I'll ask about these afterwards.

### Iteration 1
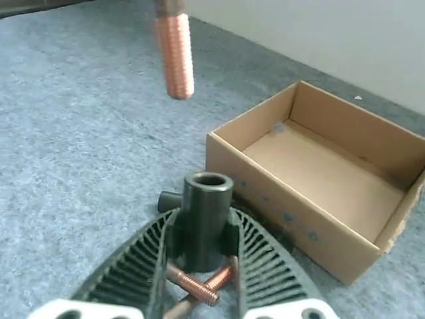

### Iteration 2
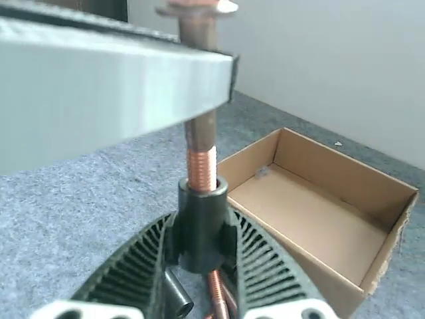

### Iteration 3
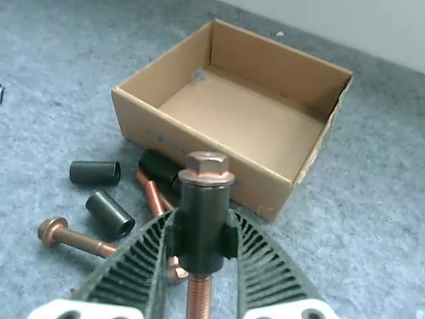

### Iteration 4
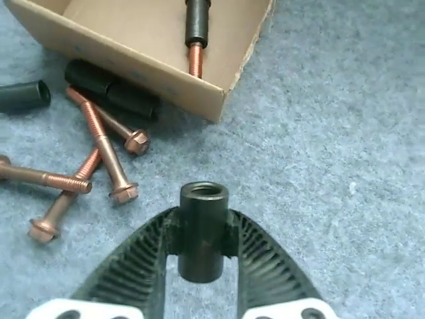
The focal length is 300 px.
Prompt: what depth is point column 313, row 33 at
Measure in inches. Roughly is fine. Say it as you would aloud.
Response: Ten inches.

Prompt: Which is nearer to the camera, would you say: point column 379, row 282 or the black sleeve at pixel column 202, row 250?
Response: The black sleeve at pixel column 202, row 250.

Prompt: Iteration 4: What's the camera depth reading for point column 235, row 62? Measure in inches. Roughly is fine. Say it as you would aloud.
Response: Ten inches.

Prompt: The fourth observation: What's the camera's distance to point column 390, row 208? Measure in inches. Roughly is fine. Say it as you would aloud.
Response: Nine inches.

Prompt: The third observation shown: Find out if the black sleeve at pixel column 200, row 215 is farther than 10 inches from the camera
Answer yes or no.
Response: No.

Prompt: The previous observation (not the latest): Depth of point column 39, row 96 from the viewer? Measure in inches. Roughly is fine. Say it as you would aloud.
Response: Twelve inches.

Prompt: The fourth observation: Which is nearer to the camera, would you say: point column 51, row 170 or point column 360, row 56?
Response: Point column 51, row 170.

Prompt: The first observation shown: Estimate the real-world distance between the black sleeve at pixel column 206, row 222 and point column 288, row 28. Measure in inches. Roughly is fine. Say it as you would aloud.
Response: Eighteen inches.

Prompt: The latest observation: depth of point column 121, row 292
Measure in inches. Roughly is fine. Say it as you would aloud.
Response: Three inches.

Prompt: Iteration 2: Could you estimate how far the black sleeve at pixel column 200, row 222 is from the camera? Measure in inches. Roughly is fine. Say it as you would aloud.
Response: Four inches.

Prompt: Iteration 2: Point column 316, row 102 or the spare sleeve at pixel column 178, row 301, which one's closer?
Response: The spare sleeve at pixel column 178, row 301.

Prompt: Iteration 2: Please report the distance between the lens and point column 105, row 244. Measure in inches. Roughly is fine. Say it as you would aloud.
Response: Ten inches.

